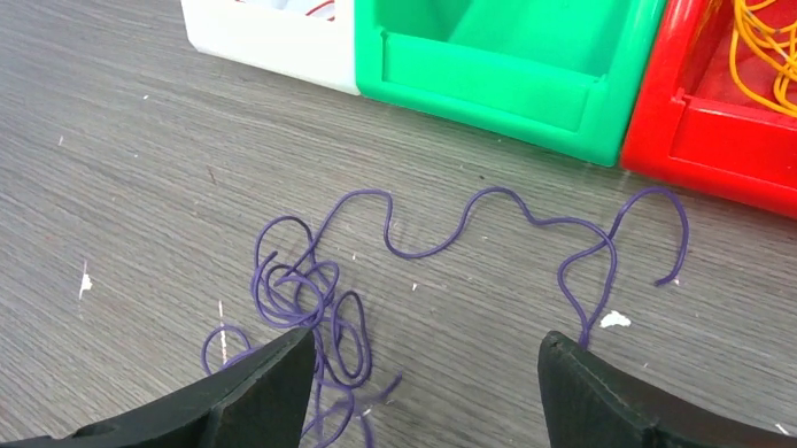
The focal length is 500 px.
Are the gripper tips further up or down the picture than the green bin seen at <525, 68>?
down
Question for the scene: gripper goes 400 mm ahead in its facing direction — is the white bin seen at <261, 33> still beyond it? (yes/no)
no
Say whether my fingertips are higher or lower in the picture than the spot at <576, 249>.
lower
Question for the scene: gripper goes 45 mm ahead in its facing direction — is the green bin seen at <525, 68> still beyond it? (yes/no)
yes
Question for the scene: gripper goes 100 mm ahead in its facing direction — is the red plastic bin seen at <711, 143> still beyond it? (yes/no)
no
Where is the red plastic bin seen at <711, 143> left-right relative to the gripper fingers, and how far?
right by 0.093 m
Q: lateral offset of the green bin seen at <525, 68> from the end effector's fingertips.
right by 0.038 m
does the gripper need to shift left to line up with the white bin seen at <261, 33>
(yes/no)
yes
